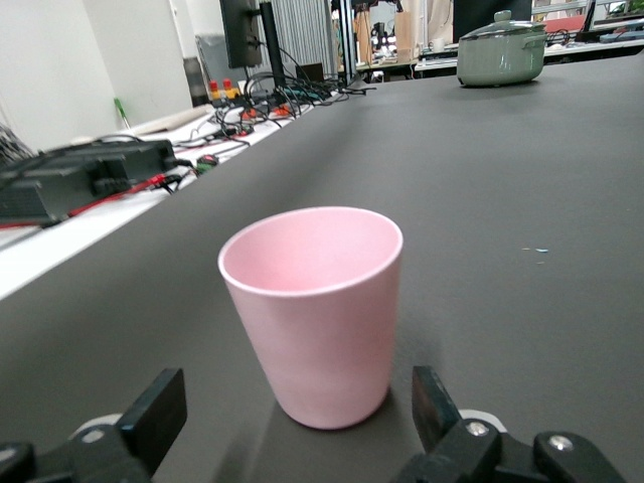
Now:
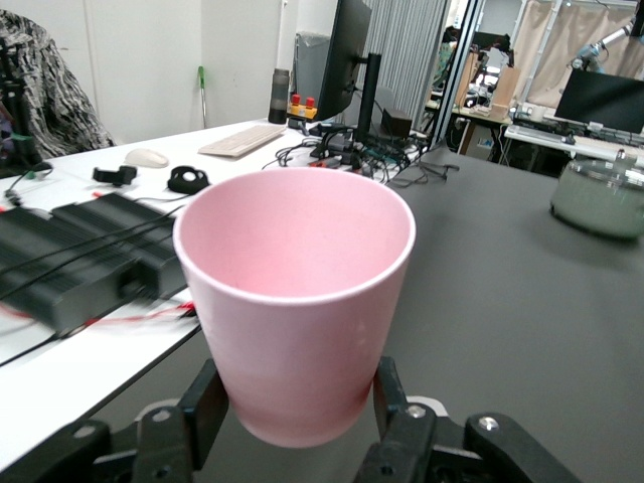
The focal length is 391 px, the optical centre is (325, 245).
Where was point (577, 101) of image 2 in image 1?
[467, 22]
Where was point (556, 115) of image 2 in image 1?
[455, 42]
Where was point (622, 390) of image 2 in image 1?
[532, 134]
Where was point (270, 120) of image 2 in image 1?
[194, 106]
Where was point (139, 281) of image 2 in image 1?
[108, 177]
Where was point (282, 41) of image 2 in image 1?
[184, 46]
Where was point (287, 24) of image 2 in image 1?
[183, 30]
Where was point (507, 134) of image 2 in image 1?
[417, 68]
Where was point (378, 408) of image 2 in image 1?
on the gripper
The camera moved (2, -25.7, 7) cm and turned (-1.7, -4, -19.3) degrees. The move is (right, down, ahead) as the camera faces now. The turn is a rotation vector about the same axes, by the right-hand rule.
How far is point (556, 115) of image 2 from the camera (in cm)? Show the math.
Match in image 1: (455, 42)
Lens distortion: small
Corrected for the turn = (455, 42) rotated by (1.7, 4, 19.3) degrees = (553, 82)
Shift in y = 82 − 115 = -33 px
Pixels from centre = 82 − 245 = -163 px
Depth = (focal length × move down − pixels from centre × move ahead) ÷ shift = (391 × (-25.7) − (-163) × 7) ÷ (-33) = (-10048.7 − (-1141)) ÷ (-33) = -8907.7 ÷ (-33) = 269.9 cm
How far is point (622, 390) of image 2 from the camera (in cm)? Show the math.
Match in image 1: (532, 134)
Lens distortion: small
Corrected for the turn = (532, 134) rotated by (1.7, 4, 19.3) degrees = (598, 200)
Shift in y = 200 − 390 = -190 px
Pixels from centre = 200 − 245 = -45 px
Depth = (focal length × move down − pixels from centre × move ahead) ÷ shift = (391 × (-25.7) − (-45) × 7) ÷ (-190) = (-10048.7 − (-315)) ÷ (-190) = -9733.7 ÷ (-190) = 51.2 cm
